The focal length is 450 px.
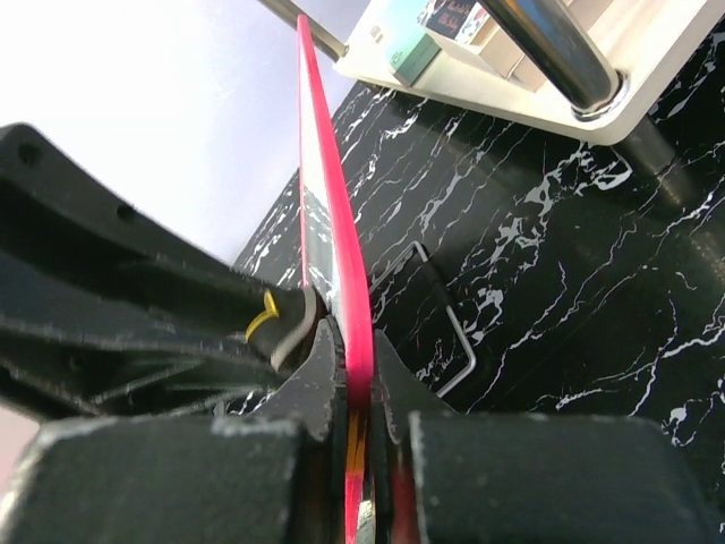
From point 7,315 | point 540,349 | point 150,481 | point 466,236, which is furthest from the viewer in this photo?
point 466,236

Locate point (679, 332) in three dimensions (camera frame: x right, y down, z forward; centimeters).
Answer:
(15.5, 2.8, 21.8)

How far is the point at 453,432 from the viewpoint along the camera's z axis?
38 millimetres

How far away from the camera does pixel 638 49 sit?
22.2 centimetres

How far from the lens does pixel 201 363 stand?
14.7cm

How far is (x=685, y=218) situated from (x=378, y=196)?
32.1 centimetres

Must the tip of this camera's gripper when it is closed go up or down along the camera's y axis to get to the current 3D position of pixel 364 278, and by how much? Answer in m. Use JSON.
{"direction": "up", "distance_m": 0.019}

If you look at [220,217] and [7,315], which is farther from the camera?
[220,217]

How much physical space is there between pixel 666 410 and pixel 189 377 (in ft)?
0.702

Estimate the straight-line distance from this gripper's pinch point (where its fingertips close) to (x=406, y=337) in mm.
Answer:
232

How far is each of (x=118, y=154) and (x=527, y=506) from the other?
2.832 feet

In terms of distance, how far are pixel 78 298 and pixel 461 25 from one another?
0.262 metres

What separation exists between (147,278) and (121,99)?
68.6 cm

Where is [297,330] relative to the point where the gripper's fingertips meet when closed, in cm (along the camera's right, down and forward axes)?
(-2.1, -0.2, -0.3)

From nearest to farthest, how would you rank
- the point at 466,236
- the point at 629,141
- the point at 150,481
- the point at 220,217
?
1. the point at 150,481
2. the point at 629,141
3. the point at 466,236
4. the point at 220,217

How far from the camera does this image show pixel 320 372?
101 mm

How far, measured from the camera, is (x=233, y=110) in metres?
0.742

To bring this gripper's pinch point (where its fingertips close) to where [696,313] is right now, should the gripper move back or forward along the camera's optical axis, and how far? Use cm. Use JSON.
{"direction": "forward", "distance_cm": 6.6}

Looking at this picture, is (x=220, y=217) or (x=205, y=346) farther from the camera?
(x=220, y=217)

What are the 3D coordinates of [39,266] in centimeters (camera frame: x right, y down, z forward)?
(-10.8, -0.3, 14.4)

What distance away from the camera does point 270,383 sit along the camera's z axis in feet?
0.510

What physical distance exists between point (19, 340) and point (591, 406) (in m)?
0.253

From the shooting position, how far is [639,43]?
0.223m

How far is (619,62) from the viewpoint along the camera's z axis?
229 millimetres

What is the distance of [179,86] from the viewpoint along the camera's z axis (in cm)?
70.5

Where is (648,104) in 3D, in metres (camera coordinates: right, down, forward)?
(0.141, -0.086, 0.220)

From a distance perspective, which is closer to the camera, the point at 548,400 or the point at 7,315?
the point at 7,315
